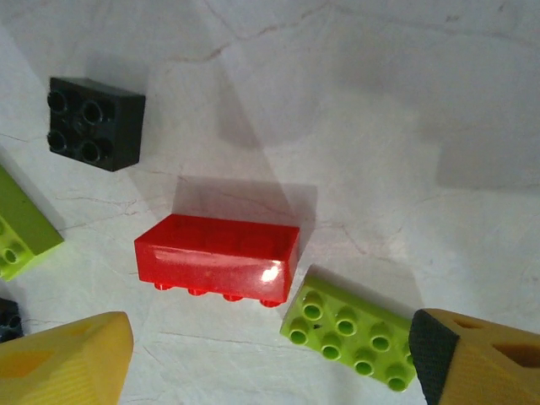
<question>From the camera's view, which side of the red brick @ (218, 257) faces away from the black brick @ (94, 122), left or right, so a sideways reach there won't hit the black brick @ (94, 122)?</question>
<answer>Right</answer>
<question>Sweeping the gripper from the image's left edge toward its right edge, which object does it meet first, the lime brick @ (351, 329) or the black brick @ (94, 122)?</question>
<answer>The black brick</answer>
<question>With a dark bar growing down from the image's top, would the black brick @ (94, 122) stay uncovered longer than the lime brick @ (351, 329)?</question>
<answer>No</answer>
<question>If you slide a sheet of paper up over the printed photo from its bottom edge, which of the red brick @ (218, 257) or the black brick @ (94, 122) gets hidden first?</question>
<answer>The red brick</answer>
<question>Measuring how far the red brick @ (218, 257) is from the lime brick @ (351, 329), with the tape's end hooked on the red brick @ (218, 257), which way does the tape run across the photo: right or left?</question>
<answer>Right</answer>
